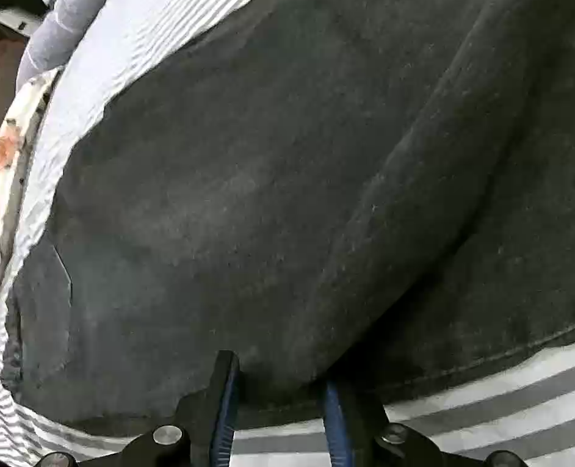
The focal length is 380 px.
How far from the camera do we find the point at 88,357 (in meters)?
0.210

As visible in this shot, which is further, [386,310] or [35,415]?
[35,415]

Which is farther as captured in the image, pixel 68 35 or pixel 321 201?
pixel 68 35

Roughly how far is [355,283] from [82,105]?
0.503 meters

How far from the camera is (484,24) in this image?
8.7cm

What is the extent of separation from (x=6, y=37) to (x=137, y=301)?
2.045 metres

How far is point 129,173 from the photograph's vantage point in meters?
0.214

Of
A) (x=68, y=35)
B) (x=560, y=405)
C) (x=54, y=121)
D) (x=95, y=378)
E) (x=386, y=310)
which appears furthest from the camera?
(x=68, y=35)

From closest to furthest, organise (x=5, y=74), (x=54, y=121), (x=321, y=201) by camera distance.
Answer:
(x=321, y=201)
(x=54, y=121)
(x=5, y=74)

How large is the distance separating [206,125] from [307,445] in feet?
0.507

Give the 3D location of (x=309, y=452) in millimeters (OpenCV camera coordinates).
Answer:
(8, 76, 114)

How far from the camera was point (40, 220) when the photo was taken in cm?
44.5

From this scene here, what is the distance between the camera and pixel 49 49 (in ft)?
2.827

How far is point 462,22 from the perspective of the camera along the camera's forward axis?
103 mm

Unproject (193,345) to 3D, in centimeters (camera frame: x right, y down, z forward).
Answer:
(-4.1, 4.8, 15.3)

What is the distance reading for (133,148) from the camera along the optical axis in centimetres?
21.9

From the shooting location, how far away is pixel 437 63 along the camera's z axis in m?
0.107

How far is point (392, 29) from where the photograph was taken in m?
0.121

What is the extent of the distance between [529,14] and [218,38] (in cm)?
17.1

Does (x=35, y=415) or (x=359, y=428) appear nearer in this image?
(x=359, y=428)

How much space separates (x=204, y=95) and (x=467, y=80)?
14.4 cm

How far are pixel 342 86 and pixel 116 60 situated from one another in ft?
1.244

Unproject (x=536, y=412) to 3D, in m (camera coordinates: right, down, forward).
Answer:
(0.065, 0.044, 0.073)
